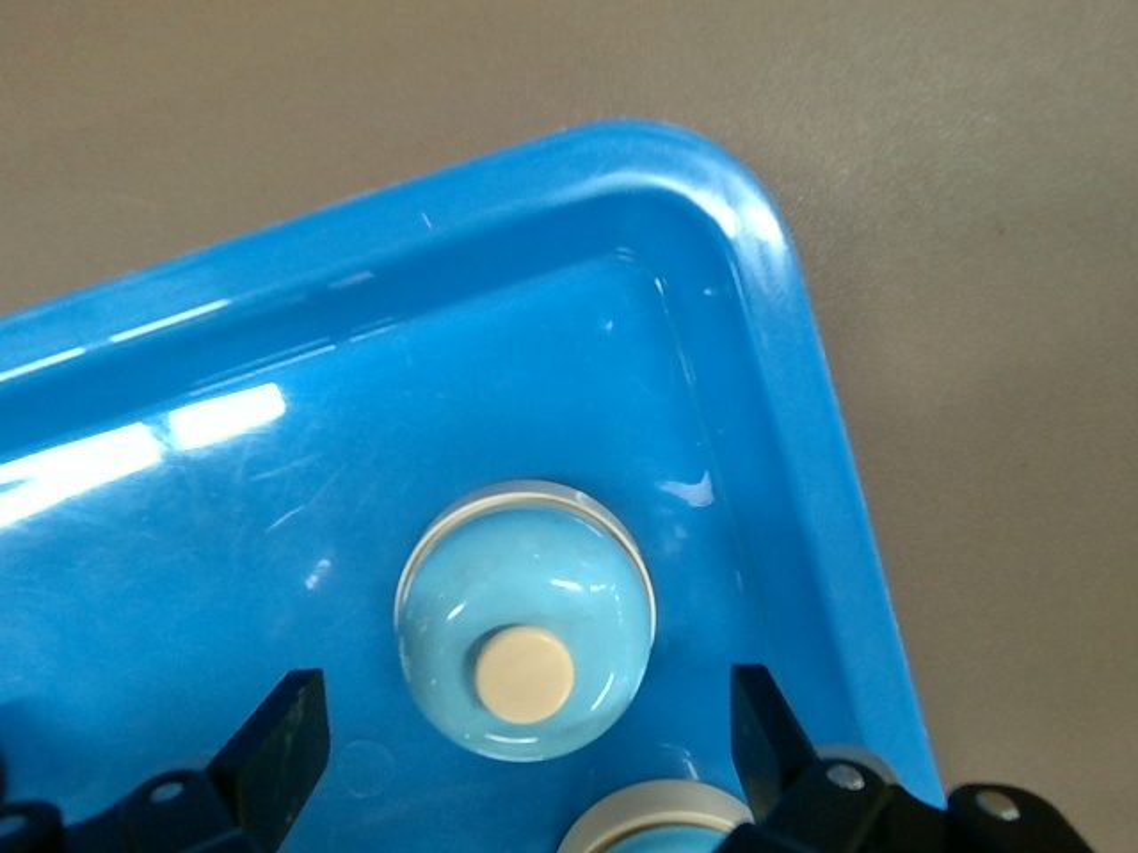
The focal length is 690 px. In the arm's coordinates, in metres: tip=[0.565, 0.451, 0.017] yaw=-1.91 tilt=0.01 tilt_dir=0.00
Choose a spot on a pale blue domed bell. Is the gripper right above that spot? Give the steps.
Pale blue domed bell: pixel (523, 644)
Going straight down, the gripper lands at: (528, 679)
Error right in the picture ≈ 0.001 m
Error up in the picture ≈ 0.019 m
Picture right, in the arm's axes = (cos(yaw), sin(yaw)) = (cos(-1.91), sin(-1.91)) = (-0.333, -0.943)
Picture up, in the arm's axes = (-sin(yaw), cos(yaw)) = (0.943, -0.333)
Move = error right × picture right + error up × picture up = 0.001 × (-0.333, -0.943) + 0.019 × (0.943, -0.333) = (0.018, -0.007) m
Goal = tip + move = (0.565, 0.451) + (0.018, -0.007) = (0.583, 0.444) m
Length of the move = √(0.018² + (-0.007)²) = 0.019 m
Lined up (within 0.02 m)? 0.019 < 0.02, so yes
